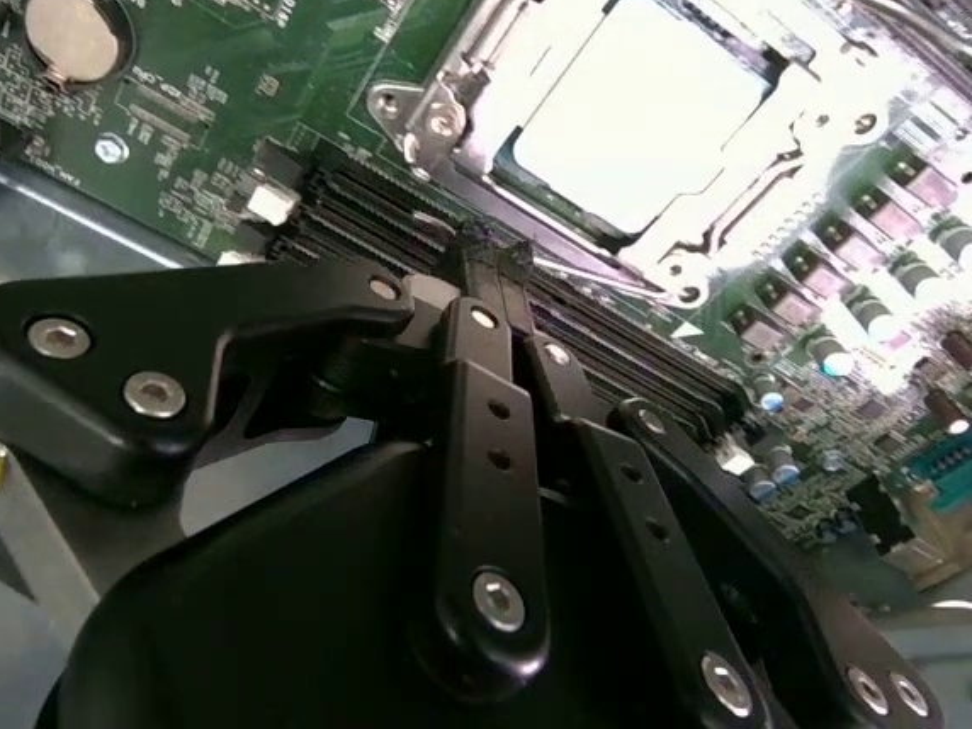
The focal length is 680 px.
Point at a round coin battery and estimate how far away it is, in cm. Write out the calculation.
Pixel: (73, 29)
Edge pixels: (29, 53), (125, 8)
Size in the image = sqrt((125 - 29)^2 + (53 - 8)^2) = 106 px
True size ≈ 2.4 cm
Depth = focal length * true size / size in the image = 680 * 2.4 / 106 = 15.4 cm
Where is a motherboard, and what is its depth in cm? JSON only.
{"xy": [226, 102], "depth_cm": 15.7}
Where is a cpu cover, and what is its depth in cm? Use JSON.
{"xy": [483, 24], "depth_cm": 14.0}
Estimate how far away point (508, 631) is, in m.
0.060
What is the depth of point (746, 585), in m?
0.093
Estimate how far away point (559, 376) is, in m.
0.117
